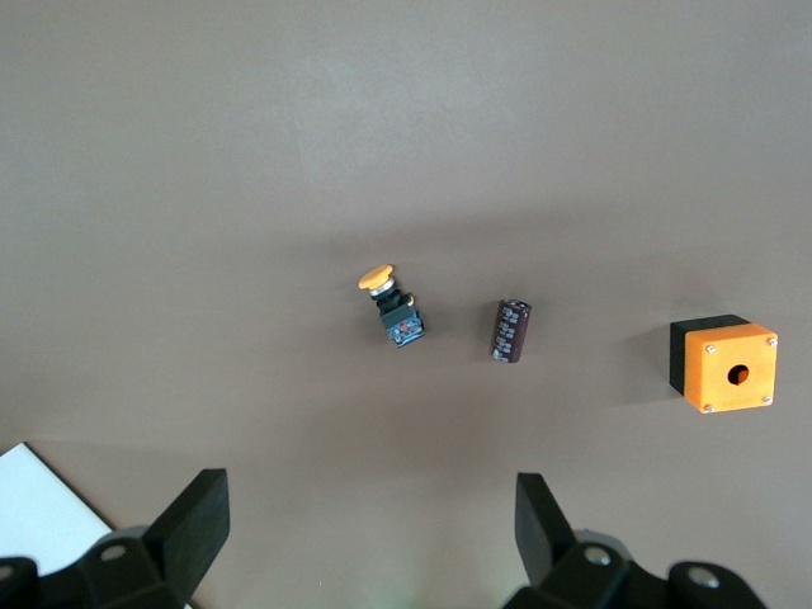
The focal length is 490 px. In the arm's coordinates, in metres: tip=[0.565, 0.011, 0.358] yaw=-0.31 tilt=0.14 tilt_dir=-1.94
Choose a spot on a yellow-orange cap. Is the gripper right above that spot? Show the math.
Yellow-orange cap: pixel (378, 275)
Spot straight below the gripper: (397, 275)
Error right in the image: about -0.017 m
Error up in the image: about 0.005 m
Image right, in the arm's axes = (cos(yaw), sin(yaw)) = (cos(-0.31), sin(-0.31)) = (0.952, -0.305)
Image up, in the arm's axes = (-sin(yaw), cos(yaw)) = (0.305, 0.952)
Move = error right * image right + error up * image up = -0.017 * (0.952, -0.305) + 0.005 * (0.305, 0.952) = (-0.015, 0.010) m
Goal = tip + move = (0.565, 0.011) + (-0.015, 0.010) = (0.550, 0.021) m
Distance to move = sqrt((-0.015)^2 + 0.010^2) = 0.018 m
Lined up (within 0.02 m)? 0.018 < 0.02, so yes
